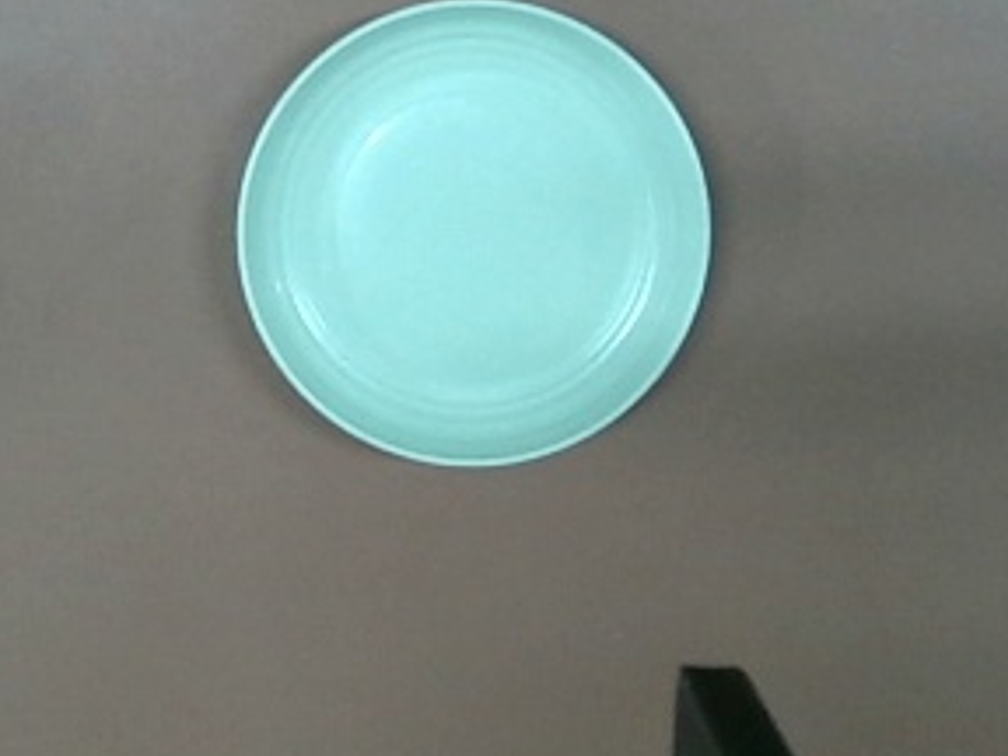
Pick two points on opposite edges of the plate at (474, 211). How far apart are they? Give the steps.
Actual size ≈ 19.7 cm
Edge pixels: (239, 231), (708, 231)
Size in pixels = 708 - 239 = 469 px
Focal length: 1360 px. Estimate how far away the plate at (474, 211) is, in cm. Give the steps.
Depth = focal length · actual size / size in pixels = 1360 · 19.7 / 469 = 57.1 cm
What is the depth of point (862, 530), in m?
0.605
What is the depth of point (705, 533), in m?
0.608
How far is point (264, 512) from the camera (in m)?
0.613
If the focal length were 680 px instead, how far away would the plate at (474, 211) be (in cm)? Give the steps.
Depth = focal length · actual size / size in pixels = 680 · 19.7 / 469 = 28.6 cm
